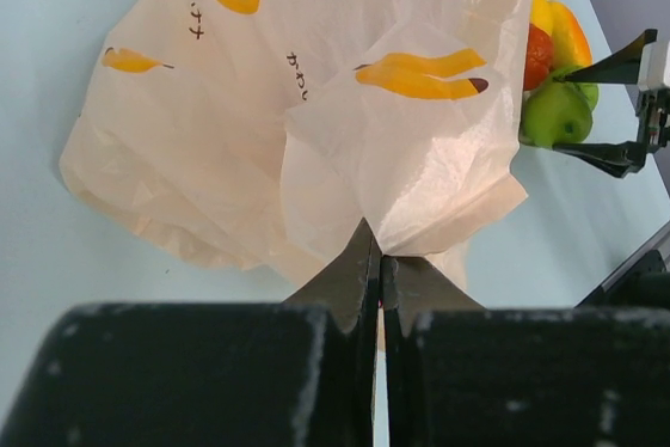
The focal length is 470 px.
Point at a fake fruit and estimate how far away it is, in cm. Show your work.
Position in the image: (539, 57)
Opposite edges: (536, 86), (543, 30)
Size in the image = √((543 − 536)² + (86 − 30)²) = 56 px
Real size ≈ 6.3 cm
Depth = focal length × real size ÷ size in the image = 470 × 6.3 ÷ 56 = 52.9 cm
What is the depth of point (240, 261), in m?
0.336
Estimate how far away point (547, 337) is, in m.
0.033
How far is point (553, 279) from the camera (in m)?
0.559
